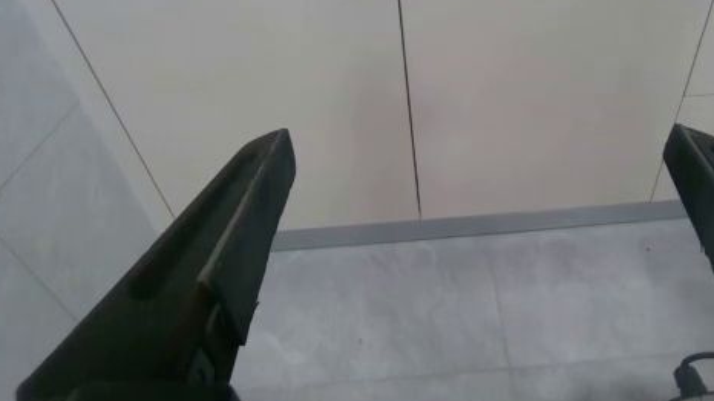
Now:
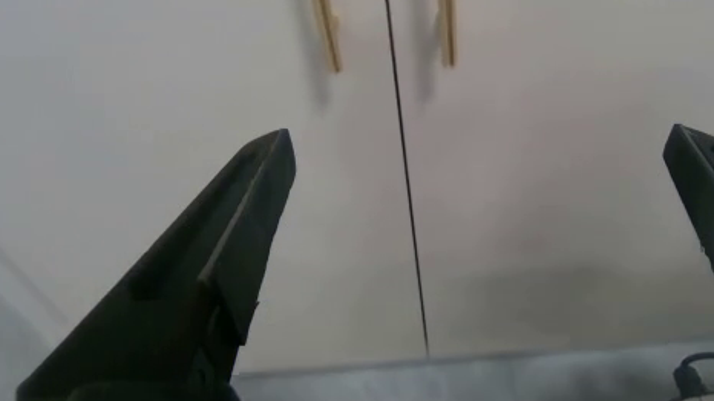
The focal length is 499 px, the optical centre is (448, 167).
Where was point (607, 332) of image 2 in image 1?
[561, 201]
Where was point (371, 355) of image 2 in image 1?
[369, 213]
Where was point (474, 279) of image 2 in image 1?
[450, 135]
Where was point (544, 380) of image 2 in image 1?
[512, 252]
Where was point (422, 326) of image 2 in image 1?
[409, 184]
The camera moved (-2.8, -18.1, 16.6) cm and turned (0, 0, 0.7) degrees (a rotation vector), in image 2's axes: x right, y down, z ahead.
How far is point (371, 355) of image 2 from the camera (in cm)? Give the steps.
In image 1: (369, 213)
Lens distortion: small
Without the rotation = (369, 213) rotated by (0, 0, -0.7) degrees = (370, 214)
Disparity in y = 214 − 355 = -141 px
Pixels from centre = 214 − 167 = 47 px
Depth = (focal length × move down − pixels from centre × move ahead) ÷ disparity = (499 × (-18.1) − 47 × 16.6) ÷ (-141) = (-9031.9 − 780.2) ÷ (-141) = -9812.1 ÷ (-141) = 69.6 cm
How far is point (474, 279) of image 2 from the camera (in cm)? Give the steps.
In image 1: (450, 135)
Lens distortion: small
Without the rotation = (450, 135) rotated by (0, 0, -0.7) degrees = (450, 135)
Disparity in y = 135 − 279 = -144 px
Pixels from centre = 135 − 167 = -32 px
Depth = (focal length × move down − pixels from centre × move ahead) ÷ disparity = (499 × (-18.1) − (-32) × 16.6) ÷ (-144) = (-9031.9 − (-531.2)) ÷ (-144) = -8500.7 ÷ (-144) = 59.0 cm
